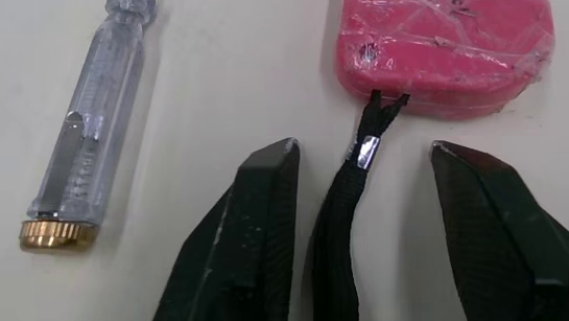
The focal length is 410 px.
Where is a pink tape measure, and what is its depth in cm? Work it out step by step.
Pixel: (445, 24)
Opposite edges: (342, 3), (553, 44)
Size in pixels = √((553 - 342)² + (44 - 3)²) = 215 px
True size ≈ 5.7 cm
Depth = focal length · true size / size in pixels = 410 · 5.7 / 215 = 10.9 cm
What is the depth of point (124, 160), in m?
0.100
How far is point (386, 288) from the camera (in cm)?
9.2
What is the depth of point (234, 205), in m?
0.077
